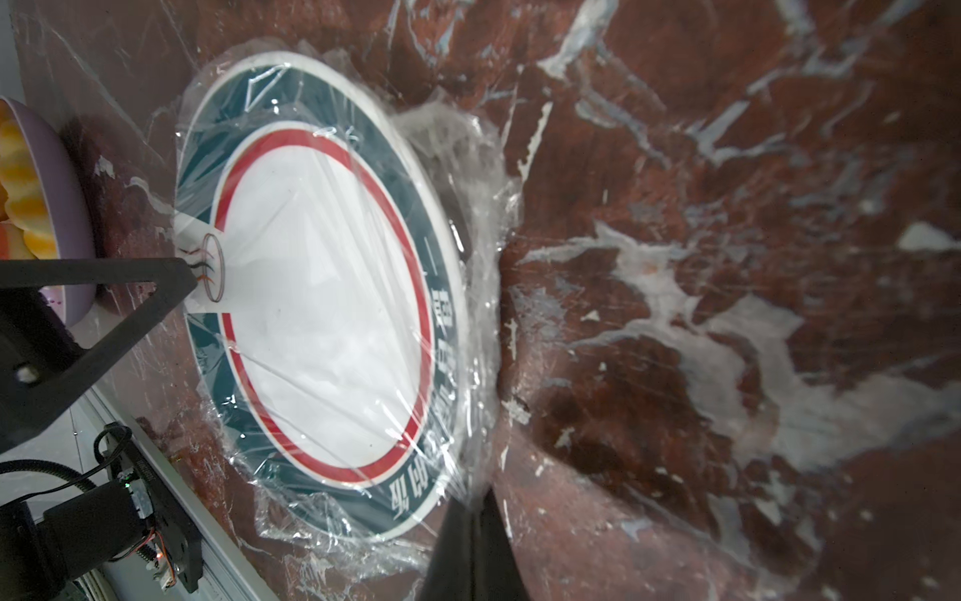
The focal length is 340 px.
> Before approaching the plastic wrap located at [479, 172], how far must I move horizontally and vertically to be lined up? No need to be exact. Don't use digits.
right: zero centimetres; up: seven centimetres
> What distance along the pointing axis separates the jaws from the plastic wrap located at [479, 172]? No need to be exact. Don't use digits.
five centimetres
